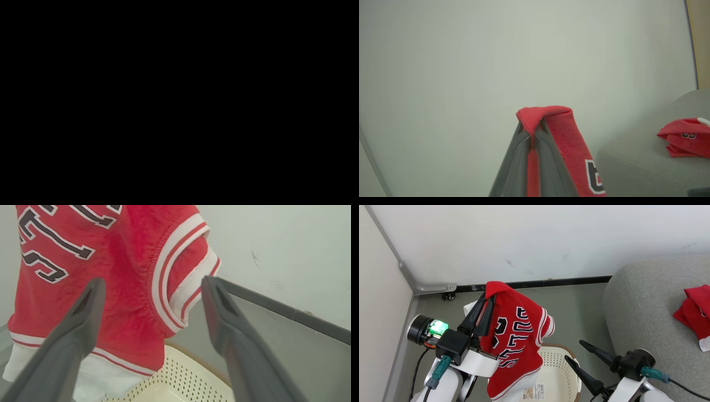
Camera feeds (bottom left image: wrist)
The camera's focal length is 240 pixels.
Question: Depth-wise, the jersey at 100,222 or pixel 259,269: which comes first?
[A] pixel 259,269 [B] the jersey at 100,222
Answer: B

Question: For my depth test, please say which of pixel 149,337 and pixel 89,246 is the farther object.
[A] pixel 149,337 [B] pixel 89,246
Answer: A

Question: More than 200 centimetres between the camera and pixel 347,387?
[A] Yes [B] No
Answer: B

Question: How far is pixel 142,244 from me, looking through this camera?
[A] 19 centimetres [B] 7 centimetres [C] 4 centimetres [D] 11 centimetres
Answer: A

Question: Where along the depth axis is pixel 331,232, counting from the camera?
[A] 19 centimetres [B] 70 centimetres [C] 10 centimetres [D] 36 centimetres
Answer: B

